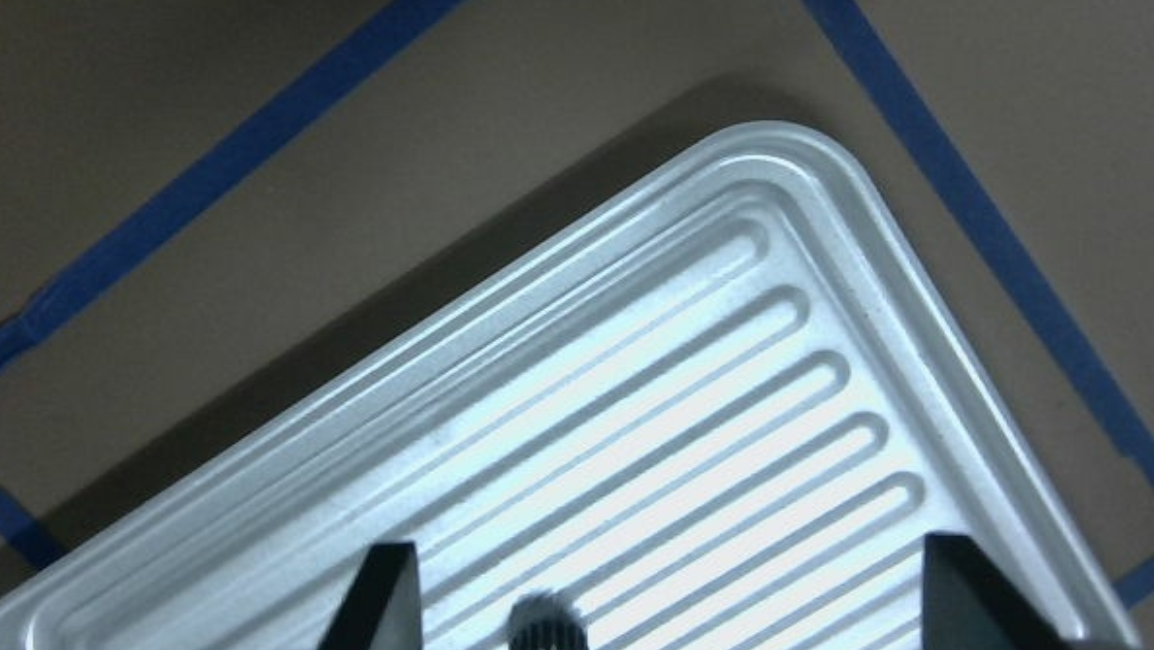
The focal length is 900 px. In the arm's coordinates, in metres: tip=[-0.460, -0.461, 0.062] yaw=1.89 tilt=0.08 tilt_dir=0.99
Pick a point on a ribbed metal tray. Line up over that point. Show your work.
Ribbed metal tray: at (701, 420)
Where the gripper would land: (635, 432)
Offset right in the image ≈ 0.017 m
Offset up in the image ≈ 0.003 m
Image right, in the arm's axes = (cos(yaw), sin(yaw)) = (cos(1.89), sin(1.89)) = (-0.314, 0.949)
Image up, in the arm's axes = (-sin(yaw), cos(yaw)) = (-0.949, -0.314)
Move = offset right · image right + offset up · image up = 0.017 · (-0.314, 0.949) + 0.003 · (-0.949, -0.314) = (-0.008, 0.015) m
Target = tip + move = (-0.460, -0.461) + (-0.008, 0.015) = (-0.468, -0.446) m
Length of the move = √((-0.008)² + 0.015²) = 0.017 m
Already lined up (within 0.02 m)? 0.017 < 0.02, so yes
